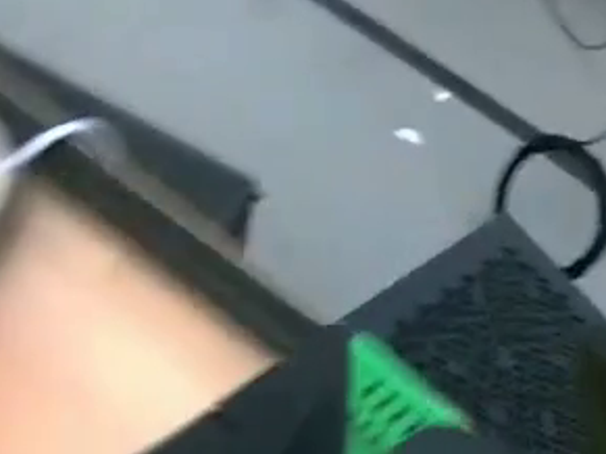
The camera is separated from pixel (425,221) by 1.37 m.
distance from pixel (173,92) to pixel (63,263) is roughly 1.19 m
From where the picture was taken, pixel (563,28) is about 1.79 m away.
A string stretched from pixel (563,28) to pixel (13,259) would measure 1.80 m.
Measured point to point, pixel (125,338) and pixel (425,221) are 1.13 m apart.
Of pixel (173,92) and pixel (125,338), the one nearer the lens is pixel (125,338).
